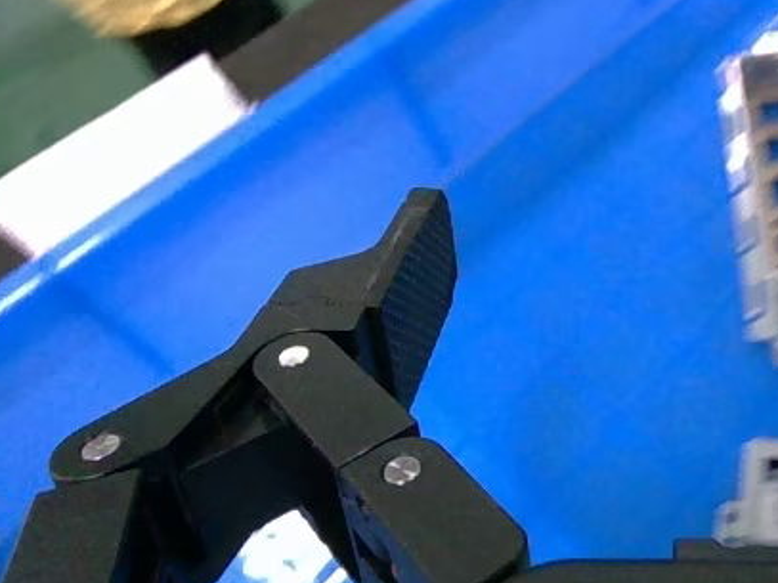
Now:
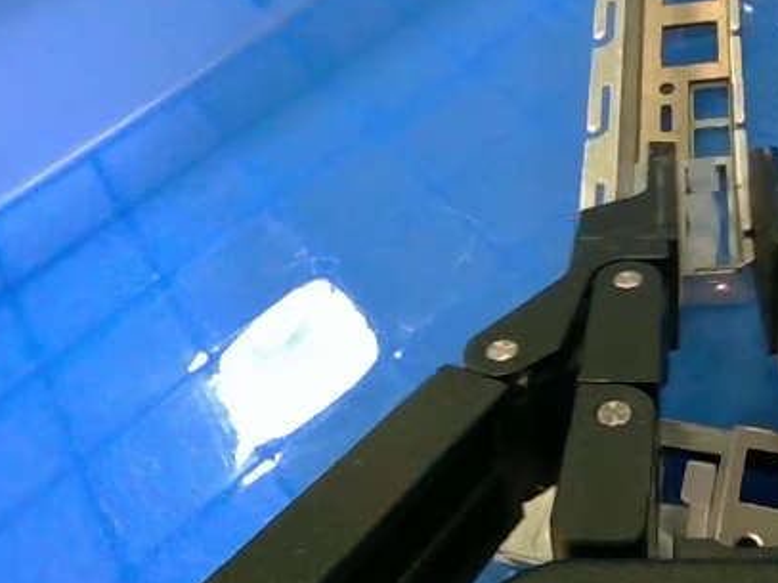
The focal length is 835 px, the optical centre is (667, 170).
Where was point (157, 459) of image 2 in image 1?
hidden
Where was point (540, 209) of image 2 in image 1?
[694, 310]
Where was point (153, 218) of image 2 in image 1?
hidden
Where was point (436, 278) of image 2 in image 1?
[627, 364]
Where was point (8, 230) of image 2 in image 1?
hidden
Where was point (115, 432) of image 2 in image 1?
hidden
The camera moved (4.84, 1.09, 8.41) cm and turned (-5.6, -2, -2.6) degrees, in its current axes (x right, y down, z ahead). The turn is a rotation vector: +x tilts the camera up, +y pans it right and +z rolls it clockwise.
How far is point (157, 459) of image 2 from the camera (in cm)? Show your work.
Same point in image 1: hidden, so can't triangulate
Depth by eye ≈ 18.1 cm
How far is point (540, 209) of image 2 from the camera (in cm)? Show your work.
Same point in image 1: (694, 310)
Lens distortion: small
With the camera's turn undone = (694, 310) rotated by (5.6, 2, 2.6) degrees = (718, 229)
Shift in x = 718 - 540 = 178 px
Pixels from centre = 718 - 667 = 51 px
Depth = (focal length × move right - pixels from centre × move ahead) / shift = (835 × 4.84 - 51 × 8.41) / 178 = (4041.4 - 428.91) / 178 = 3612.49 / 178 = 20.3 cm
